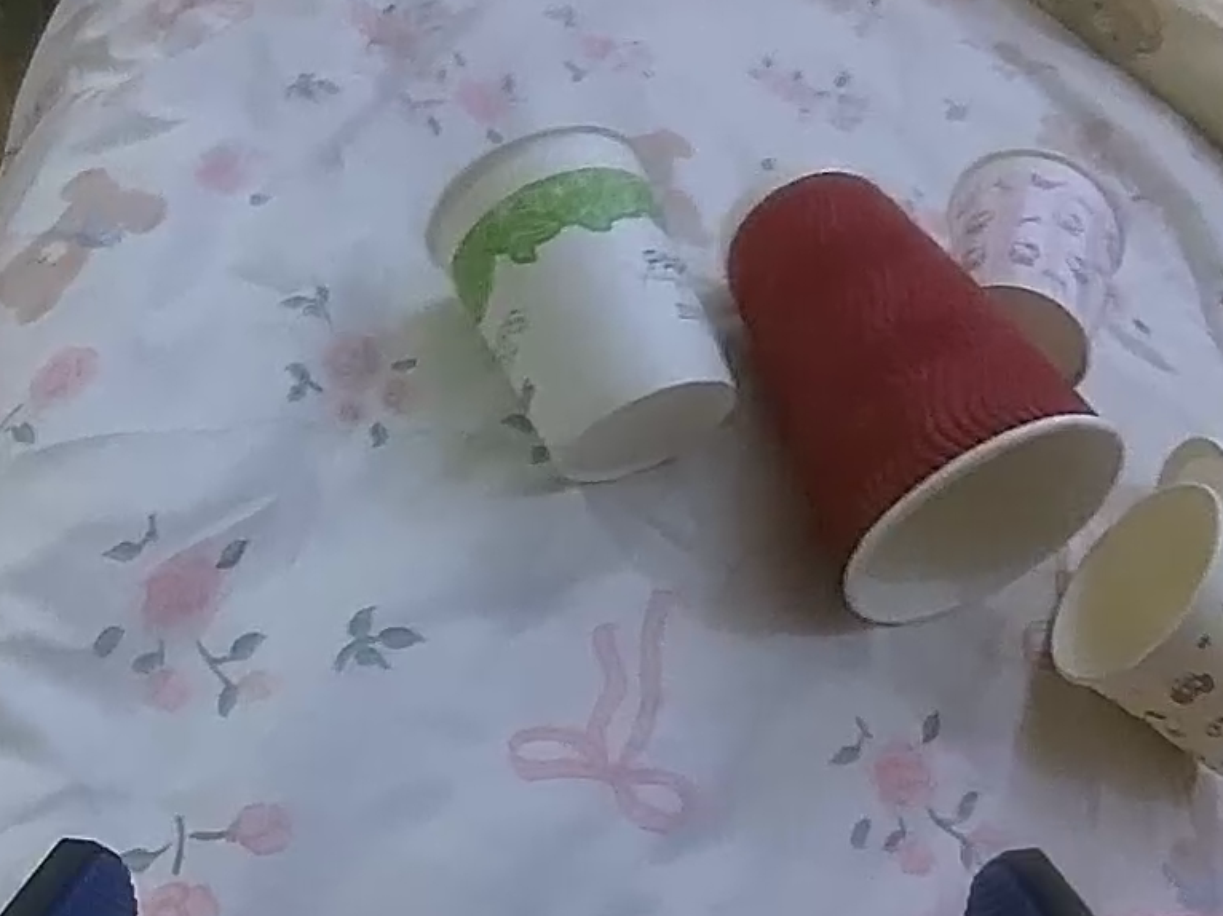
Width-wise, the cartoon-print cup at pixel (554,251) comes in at 6 cm.
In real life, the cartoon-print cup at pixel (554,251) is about 10 cm long.
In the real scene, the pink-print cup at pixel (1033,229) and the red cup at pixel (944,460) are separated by 13 cm, point to point.
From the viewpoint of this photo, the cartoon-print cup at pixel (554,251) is 24 cm away.
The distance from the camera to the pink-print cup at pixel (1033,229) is 28 cm.
